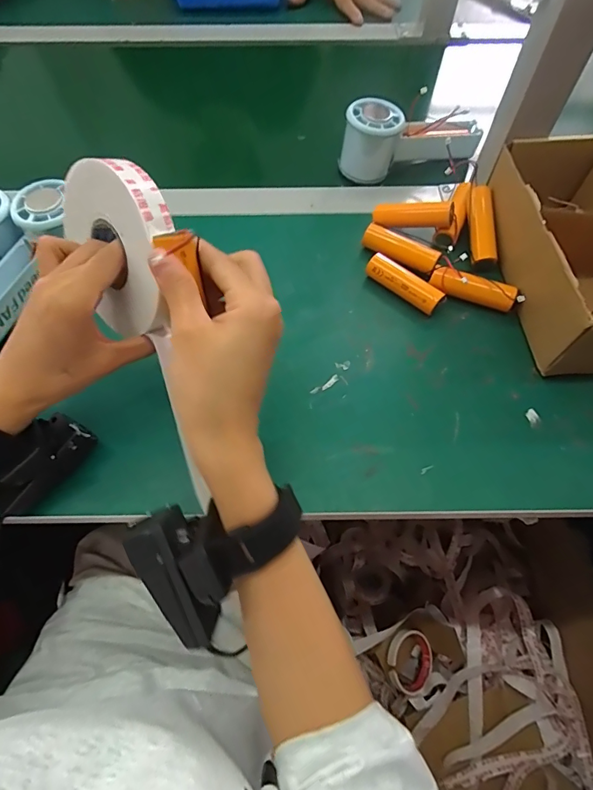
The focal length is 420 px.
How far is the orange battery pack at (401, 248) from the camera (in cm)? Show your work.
Endpoints: (364, 232), (436, 265)
Physical size ≈ 7.4 cm
Size in pixels = sqrt((436 - 364)^2 + (265 - 232)^2) = 79 px
Distance = focal length * physical size / size in pixels = 420 * 7.4 / 79 = 39.3 cm
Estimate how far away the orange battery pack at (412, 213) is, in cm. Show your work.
Endpoints: (372, 215), (452, 215)
Physical size ≈ 7.5 cm
Size in pixels = 452 - 372 = 80 px
Distance = focal length * physical size / size in pixels = 420 * 7.5 / 80 = 39.4 cm
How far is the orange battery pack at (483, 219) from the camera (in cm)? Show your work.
Endpoints: (479, 184), (484, 262)
Physical size ≈ 7.2 cm
Size in pixels = sqrt((484 - 479)^2 + (262 - 184)^2) = 78 px
Distance = focal length * physical size / size in pixels = 420 * 7.2 / 78 = 38.8 cm
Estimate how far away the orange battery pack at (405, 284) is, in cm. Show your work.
Endpoints: (369, 261), (437, 306)
Physical size ≈ 7.2 cm
Size in pixels = sqrt((437 - 369)^2 + (306 - 261)^2) = 82 px
Distance = focal length * physical size / size in pixels = 420 * 7.2 / 82 = 36.9 cm
